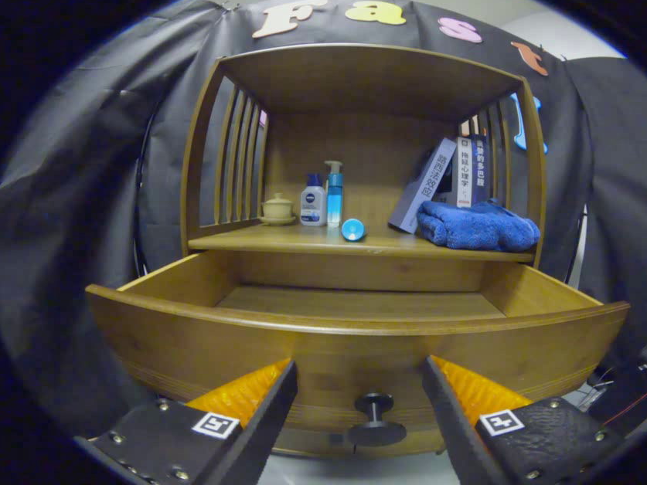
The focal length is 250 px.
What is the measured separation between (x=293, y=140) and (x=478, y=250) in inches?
22.70

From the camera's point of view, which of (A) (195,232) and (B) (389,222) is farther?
(B) (389,222)

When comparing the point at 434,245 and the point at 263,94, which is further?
the point at 263,94

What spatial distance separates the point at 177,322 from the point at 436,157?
1.744ft

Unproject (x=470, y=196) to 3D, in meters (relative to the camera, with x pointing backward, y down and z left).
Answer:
(-0.462, -0.120, -0.302)

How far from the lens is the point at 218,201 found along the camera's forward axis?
1.454 feet

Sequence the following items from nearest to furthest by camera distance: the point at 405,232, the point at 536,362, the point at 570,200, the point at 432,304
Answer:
1. the point at 536,362
2. the point at 432,304
3. the point at 405,232
4. the point at 570,200

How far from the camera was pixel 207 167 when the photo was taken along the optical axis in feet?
2.206

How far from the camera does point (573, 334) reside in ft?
0.382

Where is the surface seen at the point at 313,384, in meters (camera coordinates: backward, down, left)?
(-0.144, 0.107, 0.010)

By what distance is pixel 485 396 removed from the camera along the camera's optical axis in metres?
0.075

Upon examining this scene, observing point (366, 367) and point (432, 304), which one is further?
point (432, 304)

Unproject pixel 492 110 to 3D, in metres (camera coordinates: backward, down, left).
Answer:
(-0.403, -0.365, -0.357)

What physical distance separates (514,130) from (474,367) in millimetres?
903

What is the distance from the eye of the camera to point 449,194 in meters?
0.505

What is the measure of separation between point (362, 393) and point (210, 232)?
38.3 centimetres

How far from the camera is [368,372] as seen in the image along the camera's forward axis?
0.138 m

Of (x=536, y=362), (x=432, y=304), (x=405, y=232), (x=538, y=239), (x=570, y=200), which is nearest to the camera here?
(x=536, y=362)

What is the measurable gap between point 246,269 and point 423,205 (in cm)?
36.2

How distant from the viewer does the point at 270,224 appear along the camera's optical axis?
59.9cm

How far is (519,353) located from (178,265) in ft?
1.215

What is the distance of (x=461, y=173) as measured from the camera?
0.459 meters

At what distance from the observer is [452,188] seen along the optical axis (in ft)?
1.605
